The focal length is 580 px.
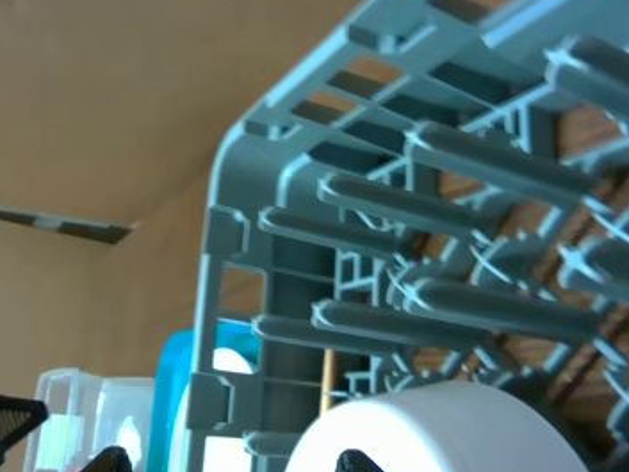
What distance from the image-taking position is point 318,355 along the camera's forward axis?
0.338 metres

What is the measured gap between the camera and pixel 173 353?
1.958 feet

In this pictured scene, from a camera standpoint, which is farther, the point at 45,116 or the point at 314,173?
the point at 45,116

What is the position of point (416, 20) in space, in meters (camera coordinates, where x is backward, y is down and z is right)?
(-0.225, -0.079, 0.036)

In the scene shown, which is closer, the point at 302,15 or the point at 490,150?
the point at 490,150

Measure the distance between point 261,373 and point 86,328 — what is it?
89.1 centimetres

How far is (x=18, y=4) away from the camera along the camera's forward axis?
0.404m

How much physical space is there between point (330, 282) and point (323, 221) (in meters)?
0.075

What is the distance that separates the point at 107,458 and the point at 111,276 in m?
0.968

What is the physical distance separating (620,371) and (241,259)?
19.0cm

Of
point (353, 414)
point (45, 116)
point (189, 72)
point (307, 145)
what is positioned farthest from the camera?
point (45, 116)

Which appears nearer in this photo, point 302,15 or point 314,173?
point 314,173

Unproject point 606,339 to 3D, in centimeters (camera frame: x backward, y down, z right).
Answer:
(-21.4, 3.6, 10.0)

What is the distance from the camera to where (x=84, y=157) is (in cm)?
68.4

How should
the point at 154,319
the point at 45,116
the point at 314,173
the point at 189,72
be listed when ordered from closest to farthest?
the point at 314,173 < the point at 189,72 < the point at 45,116 < the point at 154,319

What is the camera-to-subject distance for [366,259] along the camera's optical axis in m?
0.339

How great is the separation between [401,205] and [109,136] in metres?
0.467

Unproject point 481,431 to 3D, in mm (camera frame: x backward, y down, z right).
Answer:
(-171, 56, 47)

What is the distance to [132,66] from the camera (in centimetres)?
48.5

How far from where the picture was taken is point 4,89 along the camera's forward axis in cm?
52.6

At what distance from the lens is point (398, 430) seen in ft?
0.568

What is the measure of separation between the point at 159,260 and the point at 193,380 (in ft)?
1.595

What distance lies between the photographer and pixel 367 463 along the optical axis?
0.085 m
